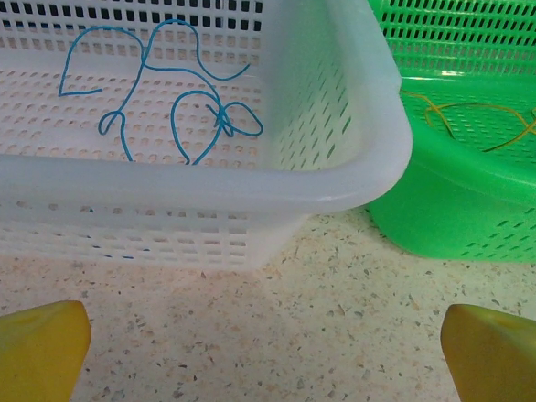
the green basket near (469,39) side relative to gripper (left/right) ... right
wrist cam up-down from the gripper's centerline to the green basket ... 5.1 cm up
